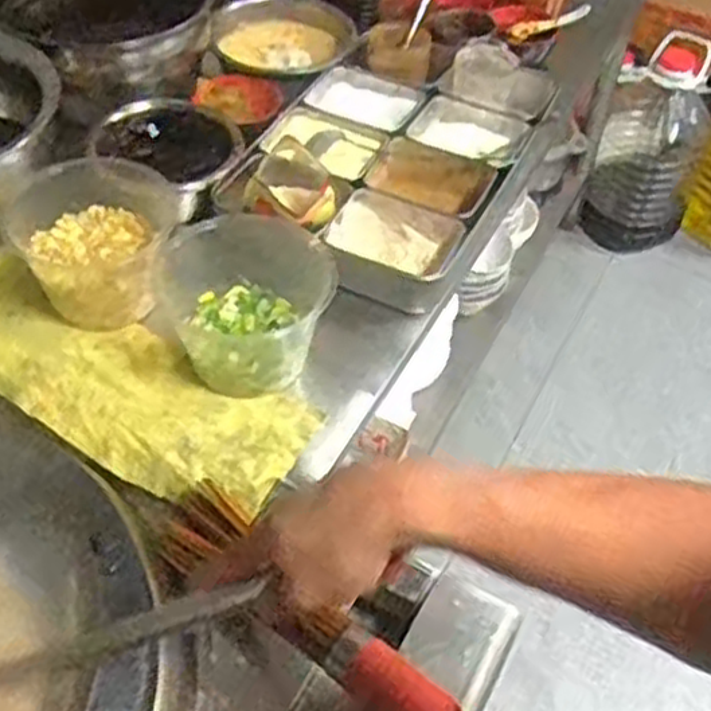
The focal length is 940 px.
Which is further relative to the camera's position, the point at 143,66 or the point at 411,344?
the point at 143,66

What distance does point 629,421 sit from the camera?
1.936m

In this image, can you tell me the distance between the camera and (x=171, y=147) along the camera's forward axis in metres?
1.168

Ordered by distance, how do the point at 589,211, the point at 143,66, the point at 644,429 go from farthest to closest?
the point at 589,211 → the point at 644,429 → the point at 143,66

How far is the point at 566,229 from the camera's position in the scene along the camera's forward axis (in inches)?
85.39

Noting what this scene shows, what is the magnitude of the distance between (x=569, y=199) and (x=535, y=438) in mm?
554

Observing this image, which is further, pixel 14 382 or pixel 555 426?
pixel 555 426

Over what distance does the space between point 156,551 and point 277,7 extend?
2.743 ft

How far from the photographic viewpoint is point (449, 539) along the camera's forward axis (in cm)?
47.9

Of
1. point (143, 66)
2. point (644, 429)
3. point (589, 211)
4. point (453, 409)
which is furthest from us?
point (589, 211)

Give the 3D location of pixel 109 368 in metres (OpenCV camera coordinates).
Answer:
(-0.244, 0.013, 0.935)

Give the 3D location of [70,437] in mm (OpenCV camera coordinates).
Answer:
(-269, 77, 893)

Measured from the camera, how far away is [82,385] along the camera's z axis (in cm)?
91.6

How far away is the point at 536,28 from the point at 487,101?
9.99 inches

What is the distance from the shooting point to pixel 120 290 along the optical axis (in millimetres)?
933

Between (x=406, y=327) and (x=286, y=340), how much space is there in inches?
5.88

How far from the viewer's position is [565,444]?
194.4 cm

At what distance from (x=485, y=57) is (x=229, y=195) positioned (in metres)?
0.385

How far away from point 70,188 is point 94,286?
145 mm

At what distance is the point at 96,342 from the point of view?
0.959m

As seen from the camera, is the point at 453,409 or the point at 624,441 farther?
the point at 624,441

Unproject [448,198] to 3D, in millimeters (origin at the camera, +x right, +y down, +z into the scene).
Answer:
(103, -174, 1044)

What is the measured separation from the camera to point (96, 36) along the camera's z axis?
1.245 metres
